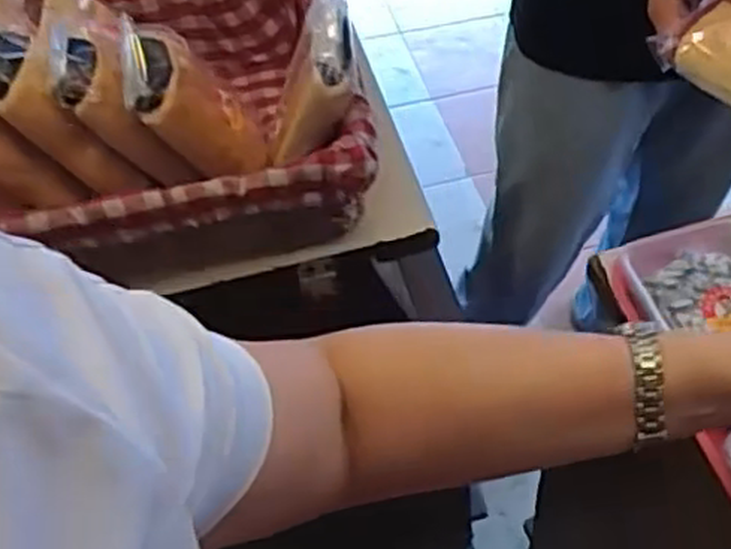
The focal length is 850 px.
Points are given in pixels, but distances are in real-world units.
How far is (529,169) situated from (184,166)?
512 millimetres

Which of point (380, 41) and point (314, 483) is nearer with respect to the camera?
point (314, 483)

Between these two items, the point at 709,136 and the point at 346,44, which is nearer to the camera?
the point at 346,44

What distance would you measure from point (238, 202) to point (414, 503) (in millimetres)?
796

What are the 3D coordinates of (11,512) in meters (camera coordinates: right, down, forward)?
(-0.080, 0.055, 0.214)

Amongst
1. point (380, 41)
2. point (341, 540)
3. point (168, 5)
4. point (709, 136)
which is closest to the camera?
point (168, 5)

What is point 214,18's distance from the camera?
0.895 meters

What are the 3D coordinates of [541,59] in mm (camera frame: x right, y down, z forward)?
(215, -261, 1007)

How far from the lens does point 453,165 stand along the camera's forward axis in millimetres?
2012

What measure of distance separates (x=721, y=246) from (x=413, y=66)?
1.742 m

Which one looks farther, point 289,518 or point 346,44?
point 346,44

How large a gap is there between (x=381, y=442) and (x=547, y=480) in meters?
0.982

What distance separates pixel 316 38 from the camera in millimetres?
698

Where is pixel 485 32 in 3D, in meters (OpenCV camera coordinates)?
(0.340, -0.678, 2.353)

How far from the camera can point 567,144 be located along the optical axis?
1.056 metres

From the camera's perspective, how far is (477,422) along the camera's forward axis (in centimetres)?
43.7

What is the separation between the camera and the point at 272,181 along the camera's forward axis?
0.692 metres

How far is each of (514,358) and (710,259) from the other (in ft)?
1.020

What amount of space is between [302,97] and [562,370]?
35.2 centimetres

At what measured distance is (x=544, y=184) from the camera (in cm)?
110.8

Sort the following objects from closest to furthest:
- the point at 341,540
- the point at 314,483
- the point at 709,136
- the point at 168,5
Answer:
the point at 314,483, the point at 168,5, the point at 709,136, the point at 341,540

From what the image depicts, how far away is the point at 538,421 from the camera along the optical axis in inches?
17.11

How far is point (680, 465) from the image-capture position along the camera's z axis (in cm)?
124.5
